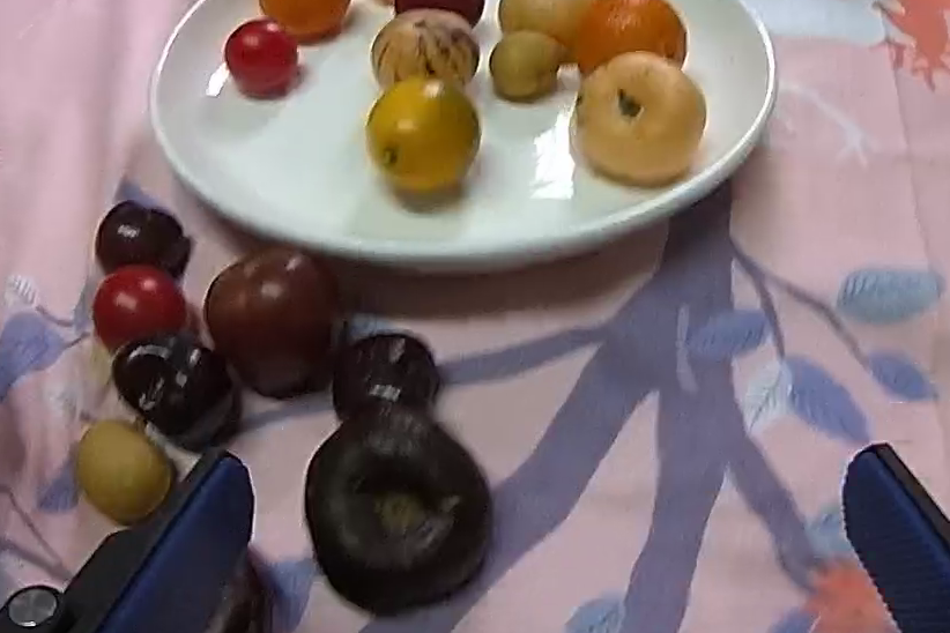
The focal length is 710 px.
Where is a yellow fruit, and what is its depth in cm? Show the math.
Location: (423, 133)
Opposite edges: (422, 77), (422, 203)
Span in the image = 203 - 77 = 126 px
Physical span ≈ 4.2 cm
Distance from the camera = focal length * physical span / span in the image = 710 * 4.2 / 126 = 23.7 cm
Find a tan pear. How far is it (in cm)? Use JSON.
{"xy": [637, 116], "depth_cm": 23.6}
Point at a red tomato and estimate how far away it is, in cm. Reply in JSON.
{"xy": [139, 305], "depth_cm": 18.6}
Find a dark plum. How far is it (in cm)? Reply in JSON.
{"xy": [399, 516], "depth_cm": 15.2}
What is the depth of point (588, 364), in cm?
20.7
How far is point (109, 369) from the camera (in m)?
0.19
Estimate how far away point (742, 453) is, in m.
0.19
